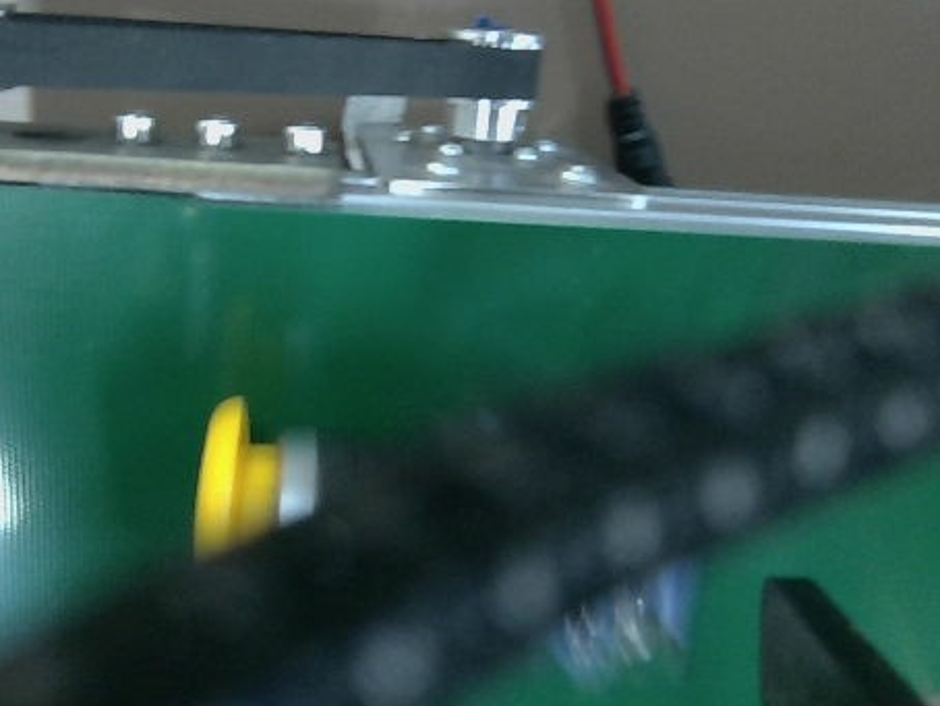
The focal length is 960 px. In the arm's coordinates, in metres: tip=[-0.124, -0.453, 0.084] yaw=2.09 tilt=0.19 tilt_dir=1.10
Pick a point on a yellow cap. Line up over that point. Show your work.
Yellow cap: pixel (237, 477)
Where the gripper would land: (461, 606)
Offset right in the image ≈ -0.037 m
Offset up in the image ≈ 0.022 m
Image right, in the arm's axes = (cos(yaw), sin(yaw)) = (cos(2.09), sin(2.09)) = (-0.496, 0.868)
Image up, in the arm's axes = (-sin(yaw), cos(yaw)) = (-0.868, -0.496)
Move = offset right · image right + offset up · image up = -0.037 · (-0.496, 0.868) + 0.022 · (-0.868, -0.496) = (-0.001, -0.043) m
Goal = tip + move = (-0.124, -0.453) + (-0.001, -0.043) = (-0.125, -0.496) m
Distance to move = √((-0.001)² + (-0.043)²) = 0.043 m
Lined up already (within 0.02 m)? 0.043 ≥ 0.02, so no
